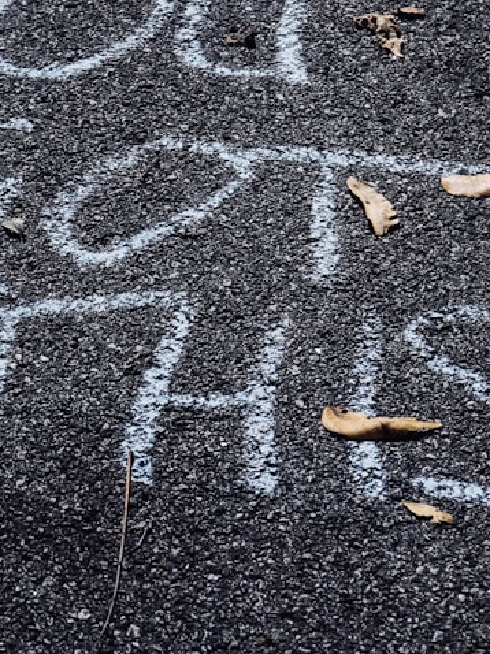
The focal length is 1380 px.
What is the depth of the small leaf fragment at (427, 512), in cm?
238.3
